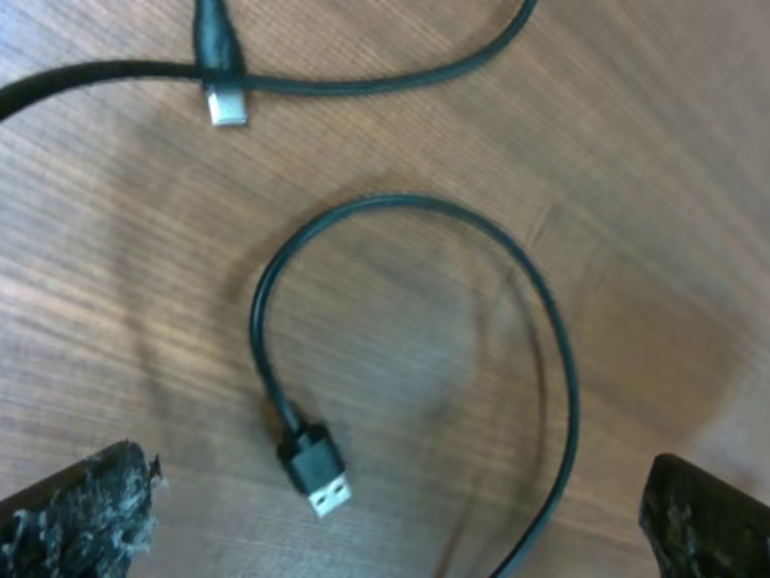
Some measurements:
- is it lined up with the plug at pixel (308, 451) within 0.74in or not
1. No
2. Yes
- 1. No
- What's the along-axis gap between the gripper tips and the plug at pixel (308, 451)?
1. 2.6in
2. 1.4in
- 2. 1.4in
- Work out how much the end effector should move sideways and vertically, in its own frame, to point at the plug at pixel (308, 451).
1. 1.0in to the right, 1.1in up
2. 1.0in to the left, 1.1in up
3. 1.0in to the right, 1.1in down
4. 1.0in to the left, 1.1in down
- 4. 1.0in to the left, 1.1in down
